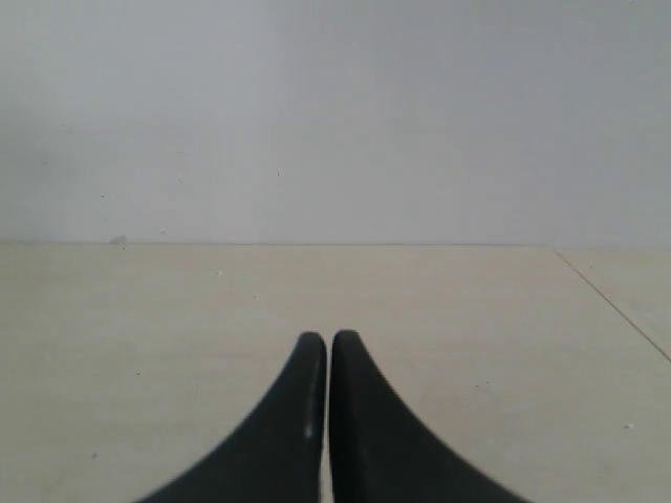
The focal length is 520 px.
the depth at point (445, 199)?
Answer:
68 cm
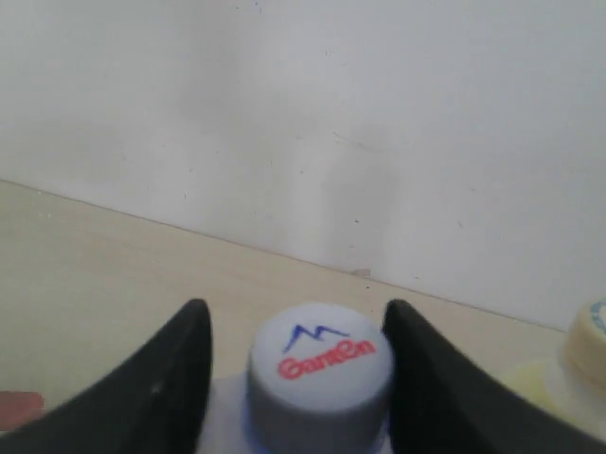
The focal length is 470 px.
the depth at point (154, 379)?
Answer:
8 cm
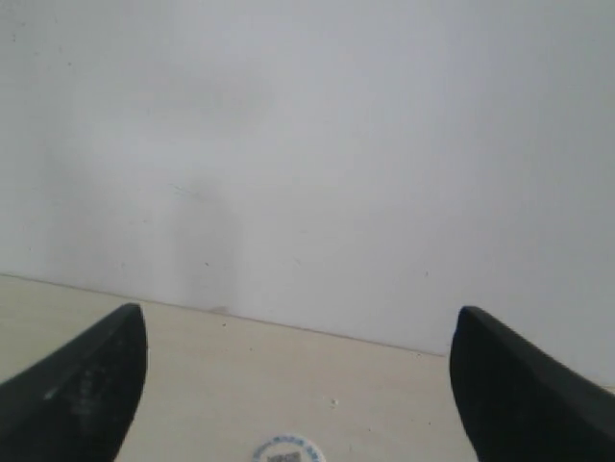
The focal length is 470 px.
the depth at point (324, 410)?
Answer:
43 cm
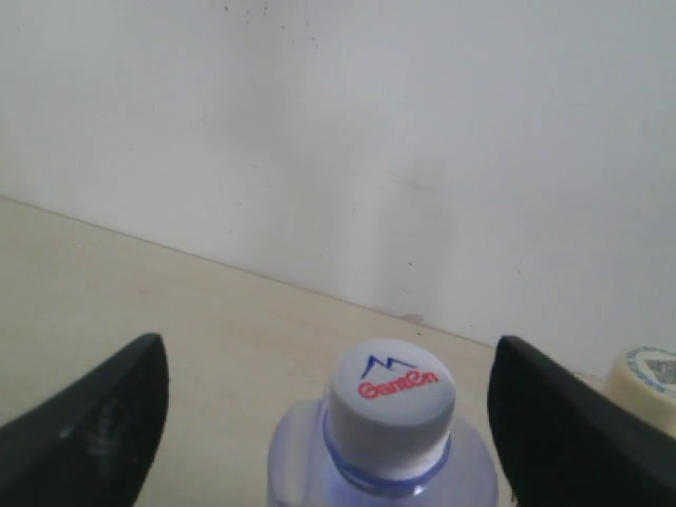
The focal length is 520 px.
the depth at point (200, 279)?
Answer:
58 cm
